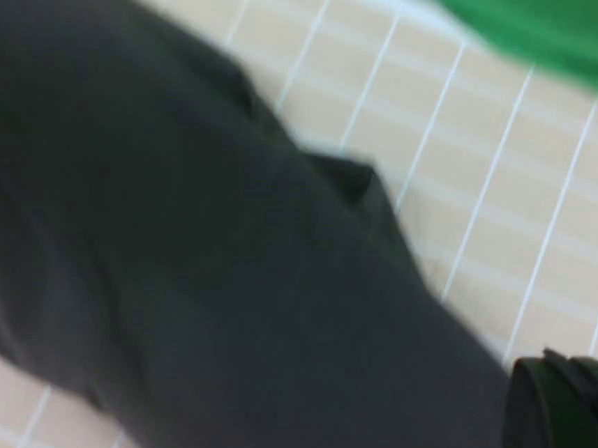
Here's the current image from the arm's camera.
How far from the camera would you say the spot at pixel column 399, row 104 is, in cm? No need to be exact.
Around 41 centimetres.
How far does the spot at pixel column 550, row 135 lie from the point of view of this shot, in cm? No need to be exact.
Its depth is about 41 centimetres.
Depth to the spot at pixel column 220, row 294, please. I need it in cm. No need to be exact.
The depth is 35 centimetres.
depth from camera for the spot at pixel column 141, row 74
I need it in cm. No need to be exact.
About 36 centimetres.
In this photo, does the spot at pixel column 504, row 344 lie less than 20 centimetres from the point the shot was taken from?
no
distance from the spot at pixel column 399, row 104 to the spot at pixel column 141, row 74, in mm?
The distance is about 163 millimetres.
